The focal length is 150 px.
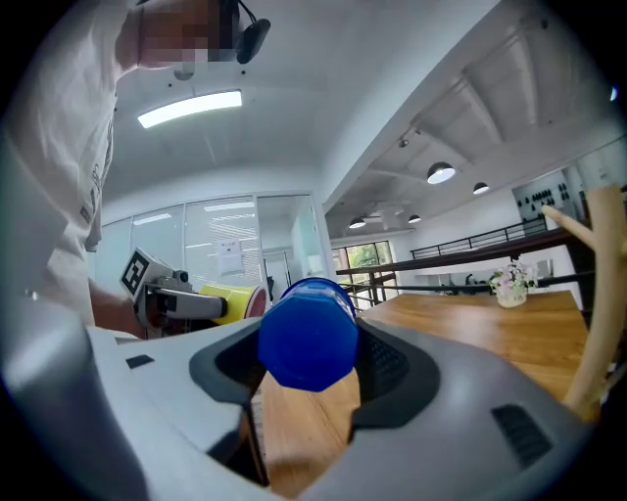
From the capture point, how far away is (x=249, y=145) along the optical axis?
232.1cm

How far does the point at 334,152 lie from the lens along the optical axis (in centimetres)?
193.1

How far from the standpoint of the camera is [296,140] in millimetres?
2547

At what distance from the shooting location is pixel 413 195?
5.681 m

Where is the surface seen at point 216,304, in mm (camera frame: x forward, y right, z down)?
(147, -114, 68)

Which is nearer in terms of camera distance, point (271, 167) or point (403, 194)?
point (271, 167)

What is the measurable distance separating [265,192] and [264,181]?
9.03 inches

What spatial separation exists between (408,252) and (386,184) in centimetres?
438.7

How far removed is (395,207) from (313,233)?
173.09 inches

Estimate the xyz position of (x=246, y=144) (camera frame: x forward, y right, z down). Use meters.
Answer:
(2.308, -1.266, -1.911)

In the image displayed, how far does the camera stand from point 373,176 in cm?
433.4

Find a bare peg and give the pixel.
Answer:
(599, 294)

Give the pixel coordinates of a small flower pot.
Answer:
(509, 286)

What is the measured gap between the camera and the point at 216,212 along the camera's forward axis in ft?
6.470

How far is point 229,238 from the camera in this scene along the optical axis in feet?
6.468

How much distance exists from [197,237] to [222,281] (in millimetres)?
751

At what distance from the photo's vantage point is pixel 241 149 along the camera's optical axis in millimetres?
2268

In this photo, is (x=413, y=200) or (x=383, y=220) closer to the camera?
(x=383, y=220)

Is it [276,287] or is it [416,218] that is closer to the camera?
[276,287]
